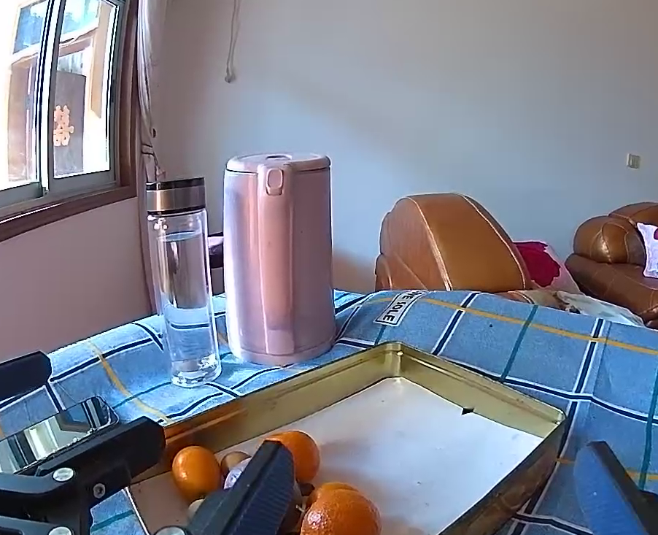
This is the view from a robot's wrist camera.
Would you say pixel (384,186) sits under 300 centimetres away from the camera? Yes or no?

yes

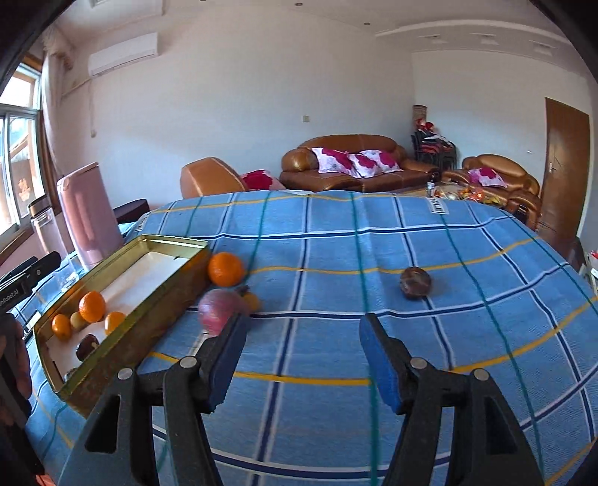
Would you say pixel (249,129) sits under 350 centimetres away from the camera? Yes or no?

yes

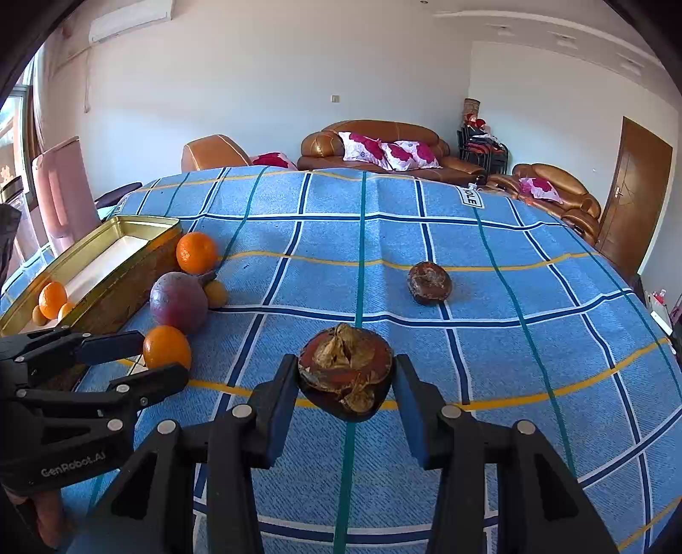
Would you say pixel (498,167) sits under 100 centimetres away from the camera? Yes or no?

no

